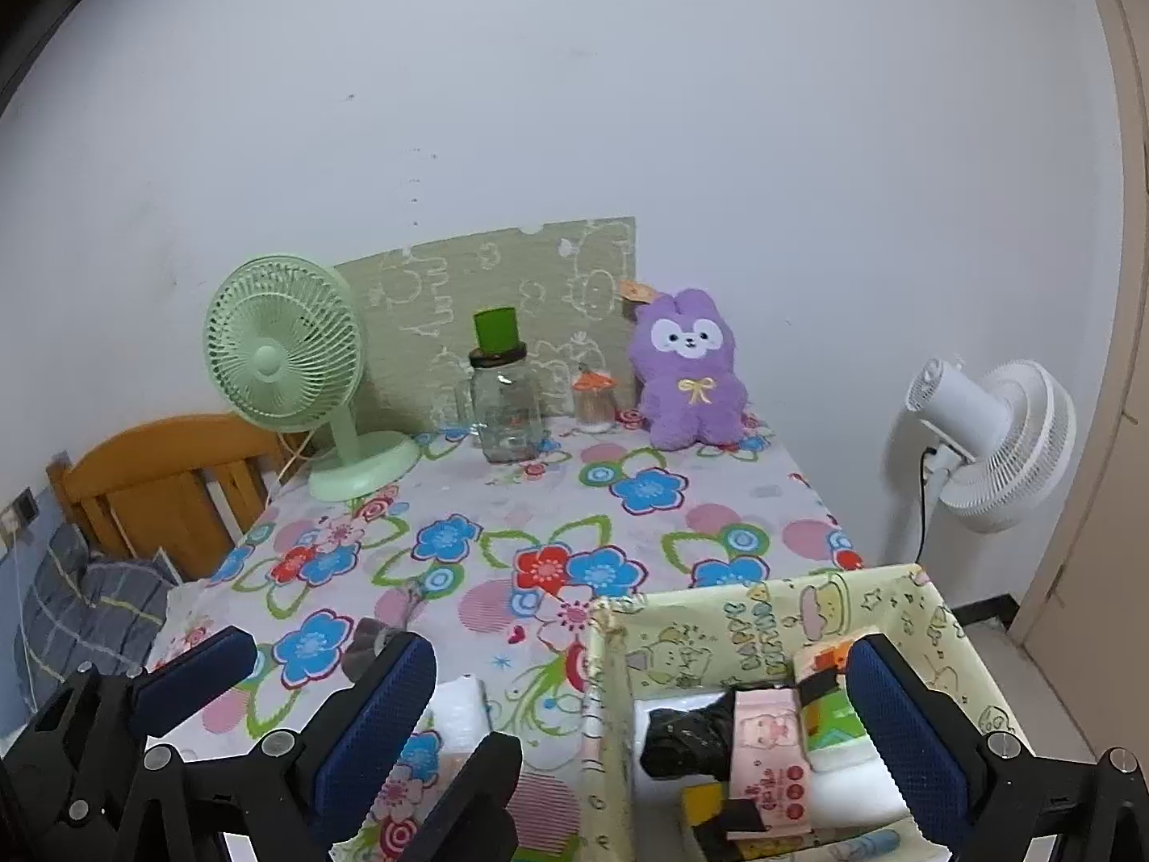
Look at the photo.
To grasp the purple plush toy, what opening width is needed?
118 mm
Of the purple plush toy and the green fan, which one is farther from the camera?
the purple plush toy
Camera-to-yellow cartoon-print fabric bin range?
270 mm
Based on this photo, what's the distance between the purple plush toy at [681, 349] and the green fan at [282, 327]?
470 mm
